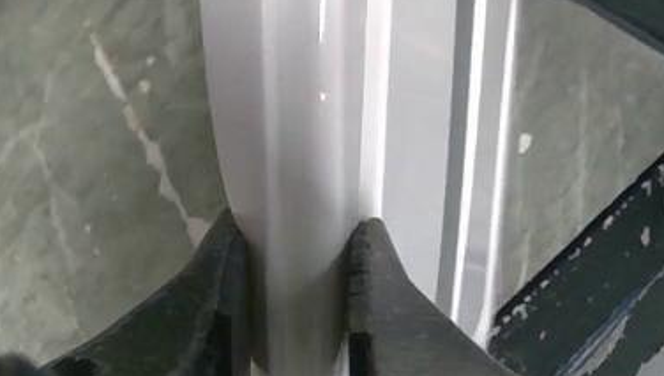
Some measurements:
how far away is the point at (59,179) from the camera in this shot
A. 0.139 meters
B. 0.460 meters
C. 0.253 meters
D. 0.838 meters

C. 0.253 meters

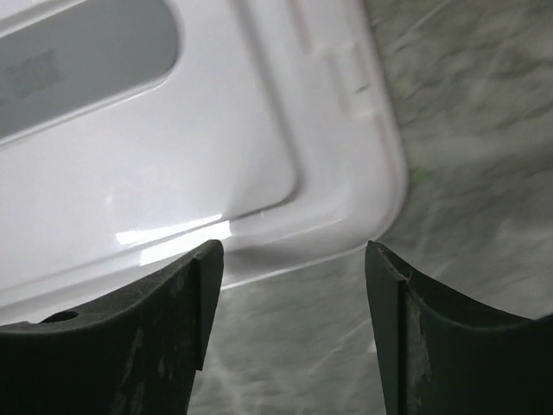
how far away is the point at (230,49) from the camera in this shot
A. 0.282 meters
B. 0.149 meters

B. 0.149 meters

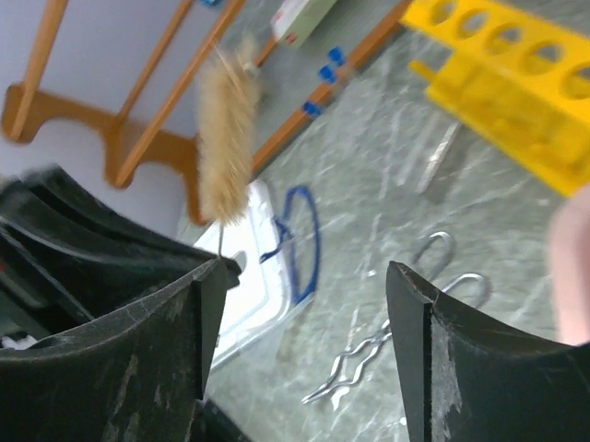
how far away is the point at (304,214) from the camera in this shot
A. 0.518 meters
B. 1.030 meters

A. 0.518 meters

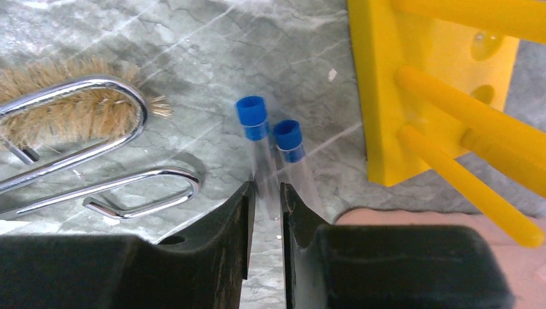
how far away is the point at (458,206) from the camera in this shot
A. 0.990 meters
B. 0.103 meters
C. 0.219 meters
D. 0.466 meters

C. 0.219 meters

